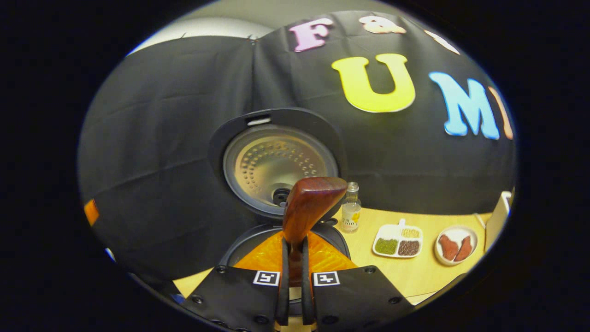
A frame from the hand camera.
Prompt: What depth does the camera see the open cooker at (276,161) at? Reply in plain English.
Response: The camera sees the open cooker at (276,161) at a depth of 9.3 inches.

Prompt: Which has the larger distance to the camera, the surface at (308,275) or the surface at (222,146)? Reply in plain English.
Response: Of the surface at (308,275) and the surface at (222,146), the one farther from the camera is the surface at (222,146).

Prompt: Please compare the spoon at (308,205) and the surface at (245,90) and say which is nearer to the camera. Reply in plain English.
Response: Of the surface at (245,90) and the spoon at (308,205), the one nearer the lens is the spoon at (308,205).

